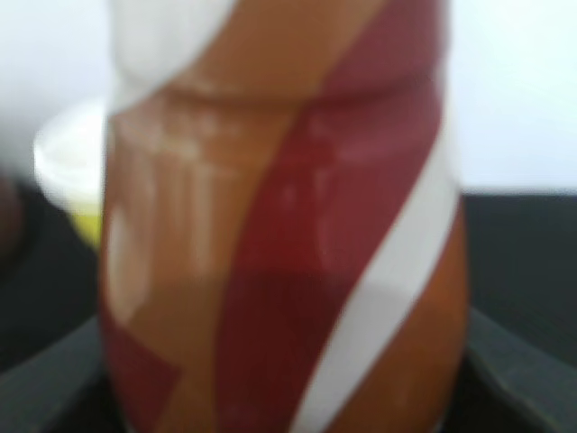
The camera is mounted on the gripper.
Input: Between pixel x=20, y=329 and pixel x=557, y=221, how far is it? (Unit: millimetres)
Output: 322 mm
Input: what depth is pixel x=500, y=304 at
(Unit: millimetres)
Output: 233 mm
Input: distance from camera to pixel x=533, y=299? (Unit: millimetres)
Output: 234 mm
